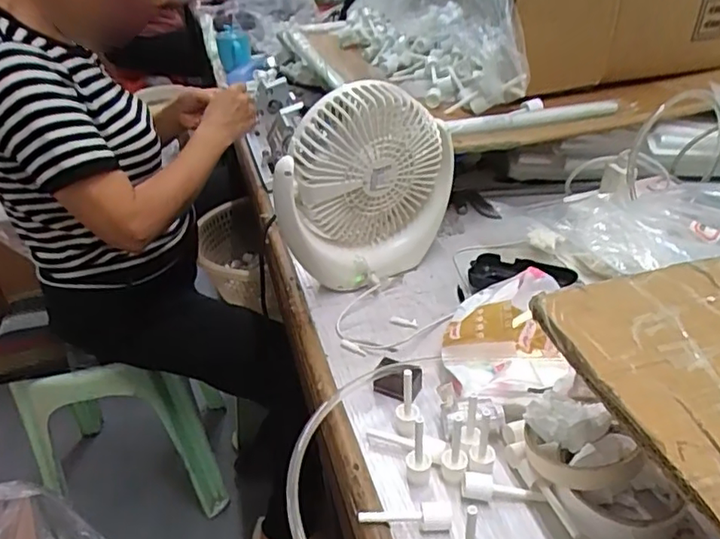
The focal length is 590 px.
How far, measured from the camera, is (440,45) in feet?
2.964

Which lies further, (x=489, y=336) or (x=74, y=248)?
(x=74, y=248)

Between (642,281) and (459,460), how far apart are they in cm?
18.6

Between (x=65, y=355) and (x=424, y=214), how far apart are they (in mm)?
697

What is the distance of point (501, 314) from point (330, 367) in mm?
170

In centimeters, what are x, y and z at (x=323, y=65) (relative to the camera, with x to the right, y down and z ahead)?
(-5.9, -32.6, 94.4)

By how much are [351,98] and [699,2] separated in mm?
585

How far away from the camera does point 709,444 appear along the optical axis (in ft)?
0.964

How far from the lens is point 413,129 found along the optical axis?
61.7 cm

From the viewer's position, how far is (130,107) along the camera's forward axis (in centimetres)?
88.6

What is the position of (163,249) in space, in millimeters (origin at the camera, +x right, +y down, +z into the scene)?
(-316, -32, 945)

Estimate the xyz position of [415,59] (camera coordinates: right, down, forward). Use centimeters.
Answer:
(8.8, -33.4, 93.7)

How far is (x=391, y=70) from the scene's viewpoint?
38.13 inches

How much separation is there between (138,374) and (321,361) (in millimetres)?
574

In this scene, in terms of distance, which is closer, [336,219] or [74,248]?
[336,219]

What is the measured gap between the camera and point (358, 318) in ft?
2.047

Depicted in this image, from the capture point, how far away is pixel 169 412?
1112 millimetres

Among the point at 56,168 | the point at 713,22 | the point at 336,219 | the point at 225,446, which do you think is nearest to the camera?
the point at 336,219

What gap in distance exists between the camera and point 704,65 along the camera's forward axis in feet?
2.981

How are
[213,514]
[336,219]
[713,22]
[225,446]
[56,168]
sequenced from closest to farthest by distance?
[336,219] → [56,168] → [713,22] → [213,514] → [225,446]

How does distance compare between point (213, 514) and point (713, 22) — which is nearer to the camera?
point (713, 22)

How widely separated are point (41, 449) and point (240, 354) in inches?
16.50

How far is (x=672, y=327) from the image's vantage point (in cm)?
37.1
